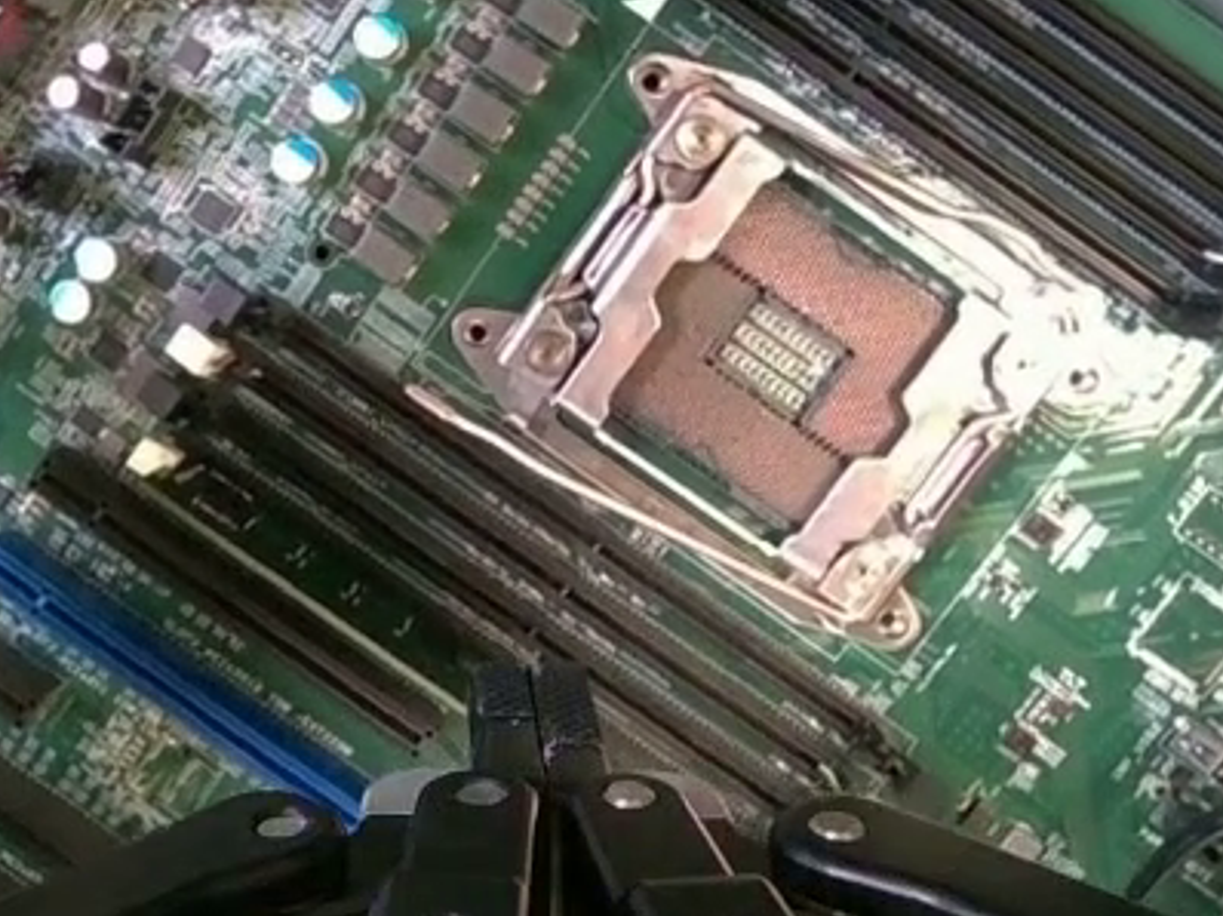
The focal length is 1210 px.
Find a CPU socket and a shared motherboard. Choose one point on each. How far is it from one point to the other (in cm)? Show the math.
CPU socket: at (791, 342), depth ≈ 21.8 cm
Shared motherboard: at (594, 204), depth ≈ 22.0 cm
Difference across the image ≈ 4.3 cm
Depth difference = 22.0 − 21.8 = 0.2 cm
Total distance = √(difference across the image² + depth difference²) = √(4.3² + 0.2²) = 4.3 cm
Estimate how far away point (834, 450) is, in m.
0.22
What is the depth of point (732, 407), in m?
0.22
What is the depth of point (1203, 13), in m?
0.21
